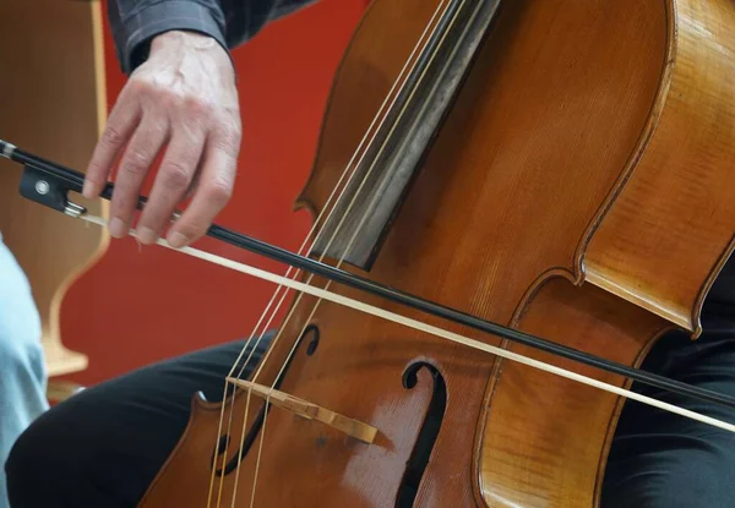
Q: Give me a length estimate for the cello bridge @ column 310, row 410. Use centimeters.
A: 9.8 cm
Q: Tell me the distance from the viewpoint to the cello bridge @ column 310, row 410. Use centimeters.
A: 73.1 cm
